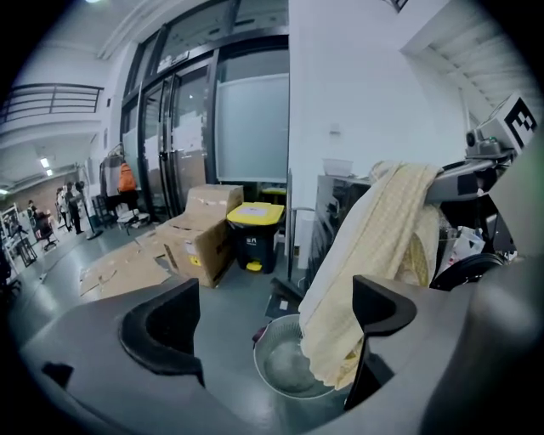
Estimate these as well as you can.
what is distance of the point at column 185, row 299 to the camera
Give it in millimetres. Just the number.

78

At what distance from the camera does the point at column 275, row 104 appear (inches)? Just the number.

43.3

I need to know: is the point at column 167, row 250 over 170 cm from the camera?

nope

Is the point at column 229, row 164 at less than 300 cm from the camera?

yep

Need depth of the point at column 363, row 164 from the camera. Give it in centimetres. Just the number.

91.3

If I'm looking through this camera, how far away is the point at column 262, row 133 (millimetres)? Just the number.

1240

